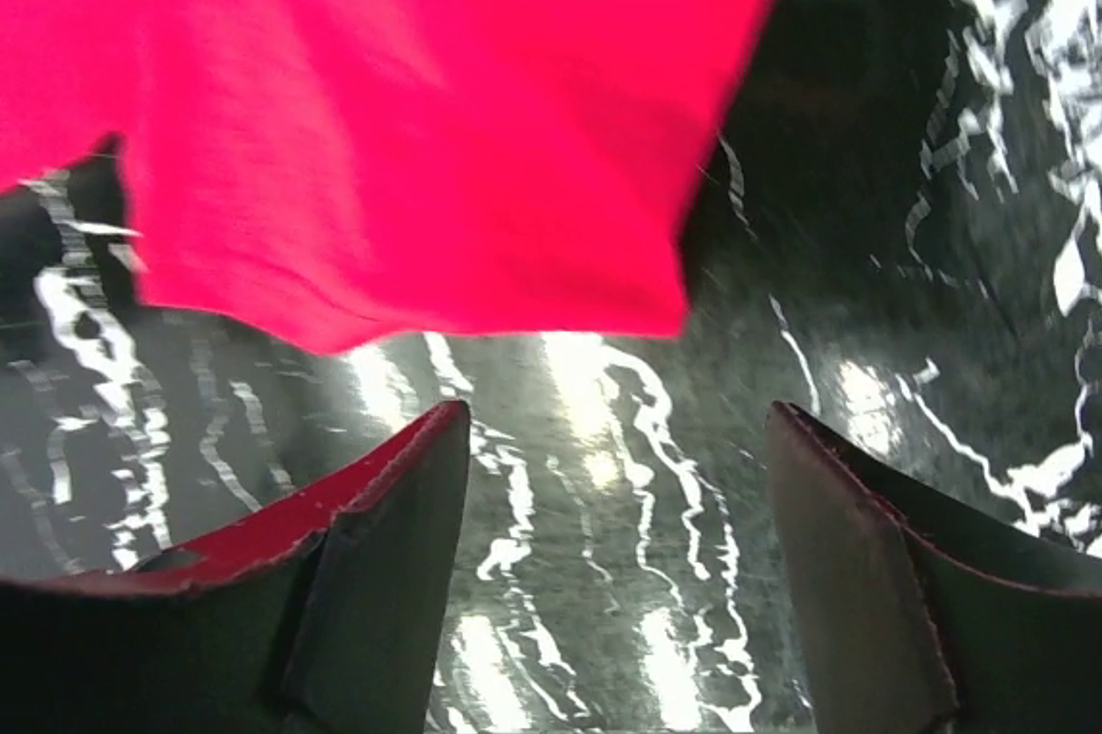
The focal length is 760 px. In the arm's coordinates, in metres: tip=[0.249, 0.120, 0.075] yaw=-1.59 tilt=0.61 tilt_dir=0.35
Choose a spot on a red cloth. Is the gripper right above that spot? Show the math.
Red cloth: at (417, 89)
Spot straight below the gripper: (667, 340)
Error right in the image ~ -0.066 m
Error up in the image ~ 0.064 m
Image right, in the arm's axes = (cos(yaw), sin(yaw)) = (cos(-1.59), sin(-1.59)) = (-0.019, -1.000)
Image up, in the arm's axes = (-sin(yaw), cos(yaw)) = (1.000, -0.019)
Move = error right * image right + error up * image up = -0.066 * (-0.019, -1.000) + 0.064 * (1.000, -0.019) = (0.065, 0.065) m
New position = tip + move = (0.249, 0.120) + (0.065, 0.065) = (0.314, 0.185) m
Length of the move = sqrt(0.065**2 + 0.065**2) = 0.092 m
Lined up (within 0.02 m)? 0.092 >= 0.02, so no
